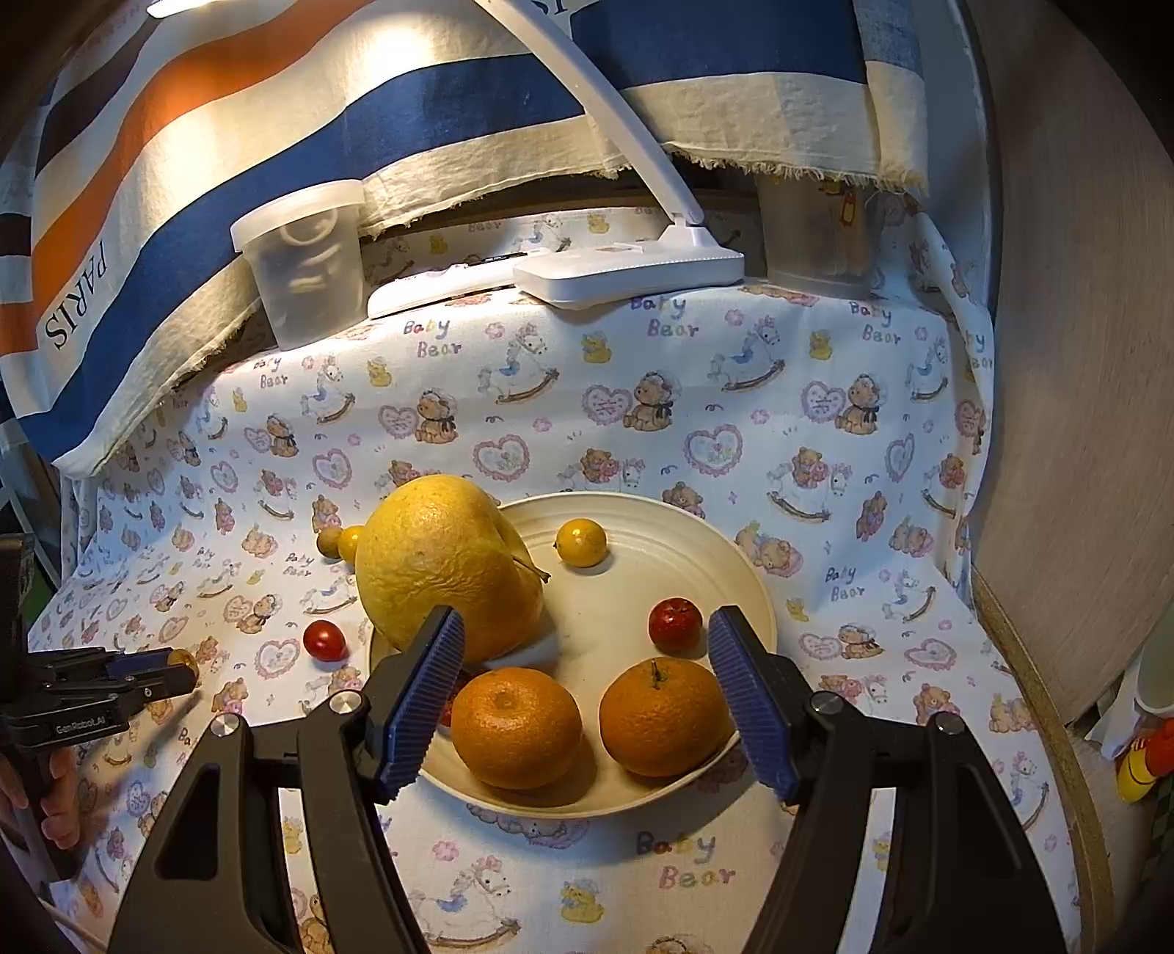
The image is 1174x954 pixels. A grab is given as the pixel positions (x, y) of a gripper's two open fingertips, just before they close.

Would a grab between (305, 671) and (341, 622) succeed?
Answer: Yes

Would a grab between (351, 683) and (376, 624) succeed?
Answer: No

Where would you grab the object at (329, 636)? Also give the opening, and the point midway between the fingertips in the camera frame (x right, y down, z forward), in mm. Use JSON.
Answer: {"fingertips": [[316, 677], [342, 622]], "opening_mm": 42, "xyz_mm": [-147, 87, 215]}

